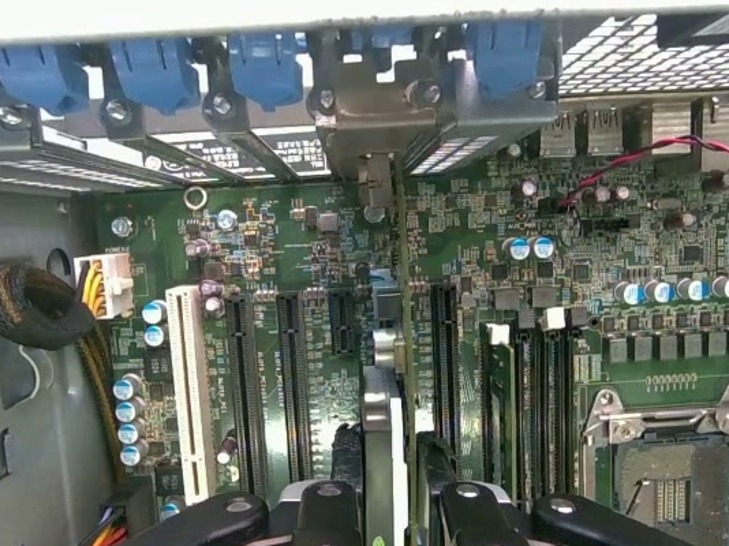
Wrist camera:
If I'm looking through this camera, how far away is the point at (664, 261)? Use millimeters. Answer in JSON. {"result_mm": 219}
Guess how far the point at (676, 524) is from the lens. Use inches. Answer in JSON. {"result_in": 8.9}
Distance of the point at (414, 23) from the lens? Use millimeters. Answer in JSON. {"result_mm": 66}
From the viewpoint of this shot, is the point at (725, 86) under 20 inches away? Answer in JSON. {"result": true}
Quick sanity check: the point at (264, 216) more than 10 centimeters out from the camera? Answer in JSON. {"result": true}
